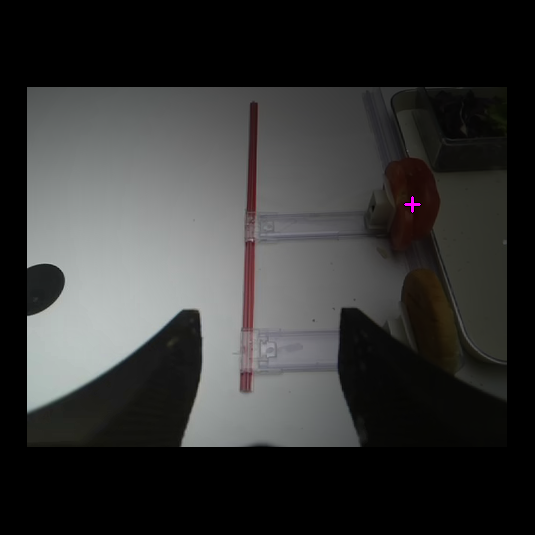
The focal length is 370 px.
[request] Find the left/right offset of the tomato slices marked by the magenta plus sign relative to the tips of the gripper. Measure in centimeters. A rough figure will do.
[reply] 14 right
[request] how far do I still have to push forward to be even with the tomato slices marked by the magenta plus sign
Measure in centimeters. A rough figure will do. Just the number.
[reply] 23
